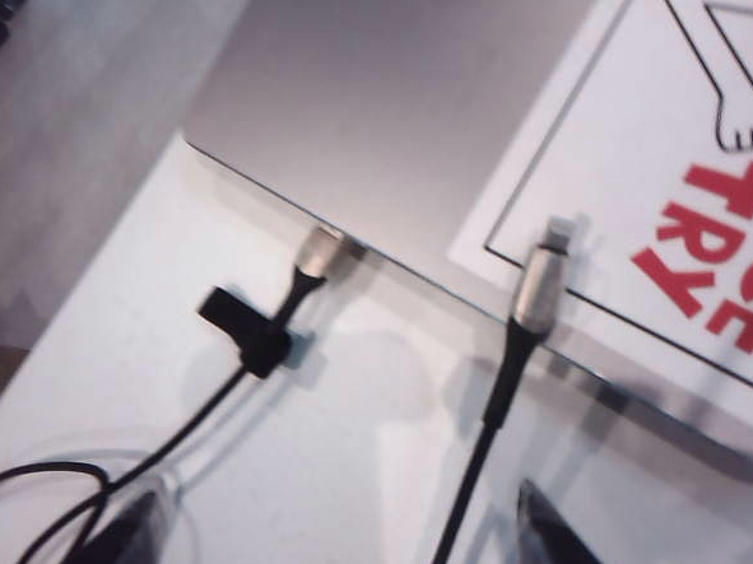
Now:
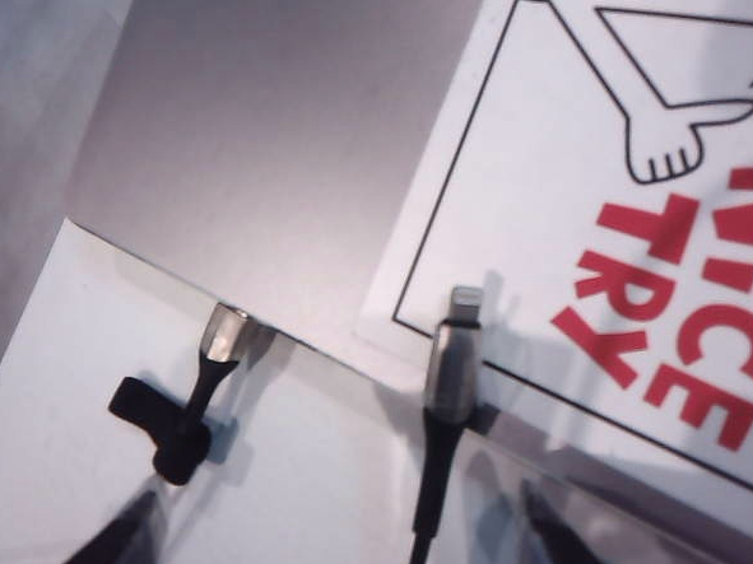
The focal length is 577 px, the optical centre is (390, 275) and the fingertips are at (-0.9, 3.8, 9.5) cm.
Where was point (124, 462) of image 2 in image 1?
[203, 361]
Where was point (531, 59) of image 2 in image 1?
[642, 41]
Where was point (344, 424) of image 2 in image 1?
[416, 345]
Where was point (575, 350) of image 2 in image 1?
[649, 284]
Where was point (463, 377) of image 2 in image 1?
[548, 294]
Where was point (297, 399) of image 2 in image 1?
[374, 320]
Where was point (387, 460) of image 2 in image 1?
[453, 377]
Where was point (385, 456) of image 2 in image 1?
[451, 374]
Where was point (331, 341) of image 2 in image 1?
[424, 262]
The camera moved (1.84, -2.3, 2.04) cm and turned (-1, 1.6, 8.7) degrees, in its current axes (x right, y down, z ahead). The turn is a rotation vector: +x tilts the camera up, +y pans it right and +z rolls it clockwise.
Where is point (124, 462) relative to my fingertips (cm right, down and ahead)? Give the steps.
In image 1: (203, 361)
Lens distortion: small
With the camera's turn undone = (203, 361) rotated by (1, -1.6, -8.7) degrees = (200, 380)
Disparity in y = 380 - 462 = -82 px
Pixels from centre = 380 - 275 = 105 px
Depth = (focal length * move down - pixels from centre * move ahead) / disparity = (577 * (-2.3) - 105 * 2.04) / (-82) = (-1327.1 - 214.2) / (-82) = -1541.3 / (-82) = 18.8 cm
Right of the camera = (x - centre x) * depth / focal length = (124 - 390) * 18.8 / 577 = -8.7 cm
Down from the camera = (y - centre y) * depth / focal length = (462 - 275) * 18.8 / 577 = 6.1 cm
Offset = (right, down, depth) - fingertips = (-8.7, 6.1, 18.8) - (-0.9, 3.8, 9.5) = (-7.8, 2.3, 9.3) cm
Between the fingers? no
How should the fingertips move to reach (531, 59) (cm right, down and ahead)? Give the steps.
In image 1: (642, 41)
Lens distortion: small
With the camera's turn undone = (642, 41) rotated by (1, -1.6, -8.7) degrees = (586, -2)
Disparity in y = -2 - 59 = -61 px
Pixels from centre = -2 - 275 = -277 px
Depth = (focal length * move down - pixels from centre * move ahead) / disparity = (577 * (-2.3) - (-277) * 2.04) / (-61) = (-1327.1 - (-565.08)) / (-61) = -762.02 / (-61) = 12.5 cm
Right of the camera = (x - centre x) * depth / focal length = (531 - 390) * 12.5 / 577 = 3.1 cm
Down from the camera = (y - centre y) * depth / focal length = (59 - 275) * 12.5 / 577 = -4.7 cm
Offset = (right, down, depth) - fingertips = (3.1, -4.7, 12.5) - (-0.9, 3.8, 9.5) = (4.0, -8.5, 3.0) cm
Between the fingers? no
